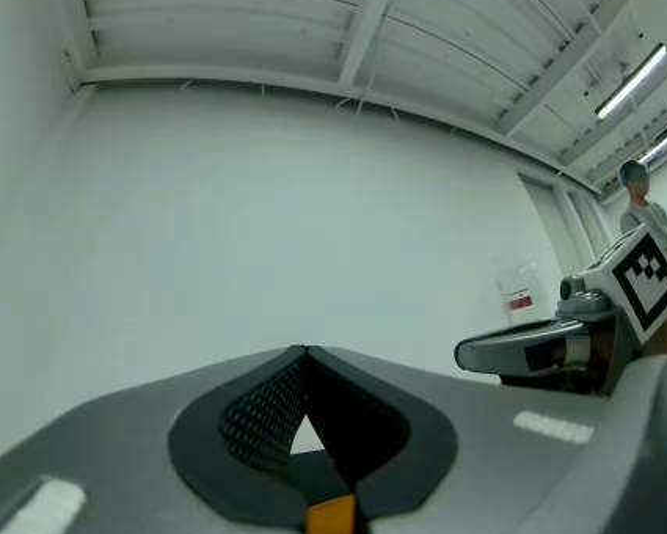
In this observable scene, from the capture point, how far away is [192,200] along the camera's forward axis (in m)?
0.951

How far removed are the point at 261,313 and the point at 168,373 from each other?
0.424 metres

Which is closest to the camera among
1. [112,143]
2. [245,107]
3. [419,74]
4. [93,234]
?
[93,234]

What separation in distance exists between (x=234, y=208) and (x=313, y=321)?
0.625 meters

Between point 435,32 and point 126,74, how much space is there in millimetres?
2106

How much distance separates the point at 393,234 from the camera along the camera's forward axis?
1.286 m

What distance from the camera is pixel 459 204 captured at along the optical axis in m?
1.601

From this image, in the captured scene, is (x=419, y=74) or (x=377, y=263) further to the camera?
(x=419, y=74)

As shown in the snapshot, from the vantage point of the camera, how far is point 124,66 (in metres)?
0.806

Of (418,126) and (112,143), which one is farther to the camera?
(418,126)

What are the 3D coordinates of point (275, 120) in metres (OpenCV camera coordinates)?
(-0.349, -0.922, 1.285)

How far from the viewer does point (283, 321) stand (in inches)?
37.12

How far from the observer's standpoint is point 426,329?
3.825 feet

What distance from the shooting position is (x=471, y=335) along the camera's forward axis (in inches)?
49.59

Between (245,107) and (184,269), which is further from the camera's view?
(245,107)

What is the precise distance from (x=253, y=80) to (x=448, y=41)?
1433mm

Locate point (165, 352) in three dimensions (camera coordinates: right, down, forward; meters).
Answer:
(-0.611, 0.338, 0.740)

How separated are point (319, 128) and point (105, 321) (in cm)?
155.7

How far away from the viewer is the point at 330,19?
101.5 cm

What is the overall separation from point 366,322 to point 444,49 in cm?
196.1

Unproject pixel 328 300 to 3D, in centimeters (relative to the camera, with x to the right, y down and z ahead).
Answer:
(-1.9, 14.8, 103.8)

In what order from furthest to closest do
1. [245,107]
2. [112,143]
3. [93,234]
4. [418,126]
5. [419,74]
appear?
[418,126] → [419,74] → [245,107] → [112,143] → [93,234]

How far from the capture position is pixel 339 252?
1136 millimetres
